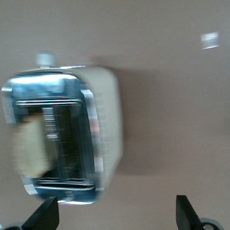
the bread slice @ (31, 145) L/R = left
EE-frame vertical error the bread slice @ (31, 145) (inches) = up by 0.6
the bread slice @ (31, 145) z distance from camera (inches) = 12.5
